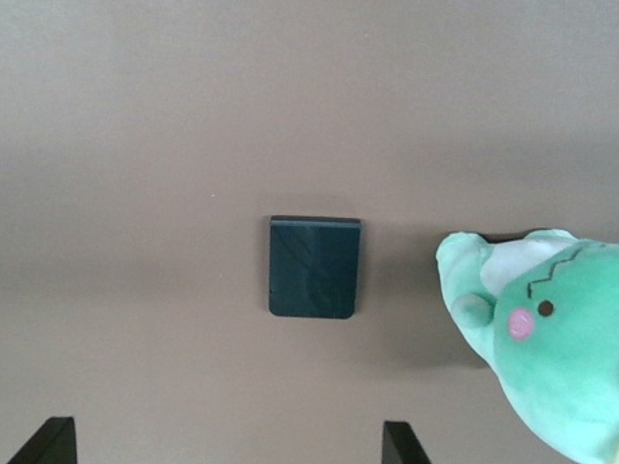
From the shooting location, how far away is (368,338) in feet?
1.492

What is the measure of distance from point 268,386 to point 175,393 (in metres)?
0.088

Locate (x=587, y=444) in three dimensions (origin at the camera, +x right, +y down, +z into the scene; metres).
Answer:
(0.143, 0.110, 0.275)

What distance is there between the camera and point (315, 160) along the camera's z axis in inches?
16.04

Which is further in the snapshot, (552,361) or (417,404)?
(417,404)

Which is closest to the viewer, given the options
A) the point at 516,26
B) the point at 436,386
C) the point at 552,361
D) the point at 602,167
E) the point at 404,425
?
the point at 404,425

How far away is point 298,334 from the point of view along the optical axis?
0.454 metres

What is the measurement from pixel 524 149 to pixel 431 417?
24.8 centimetres

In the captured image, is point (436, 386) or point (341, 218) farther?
point (436, 386)

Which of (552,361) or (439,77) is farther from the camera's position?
(439,77)

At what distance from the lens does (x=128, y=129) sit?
0.400 meters

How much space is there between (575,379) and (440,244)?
174 mm

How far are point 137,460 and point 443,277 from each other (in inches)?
13.64

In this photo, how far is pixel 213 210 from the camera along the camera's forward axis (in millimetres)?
420

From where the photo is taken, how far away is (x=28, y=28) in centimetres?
37.7

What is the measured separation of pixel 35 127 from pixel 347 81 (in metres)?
0.247

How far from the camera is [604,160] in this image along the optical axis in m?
0.406

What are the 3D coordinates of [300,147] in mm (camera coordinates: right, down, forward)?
(-7, -65, 404)

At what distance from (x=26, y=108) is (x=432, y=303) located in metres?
0.365

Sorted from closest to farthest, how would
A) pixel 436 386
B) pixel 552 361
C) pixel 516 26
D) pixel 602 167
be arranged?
pixel 552 361
pixel 516 26
pixel 602 167
pixel 436 386

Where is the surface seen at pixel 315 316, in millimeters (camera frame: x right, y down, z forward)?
(5, 71, 434)

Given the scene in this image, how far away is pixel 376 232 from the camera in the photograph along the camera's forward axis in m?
0.425

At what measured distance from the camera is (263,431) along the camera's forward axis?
1.594 ft
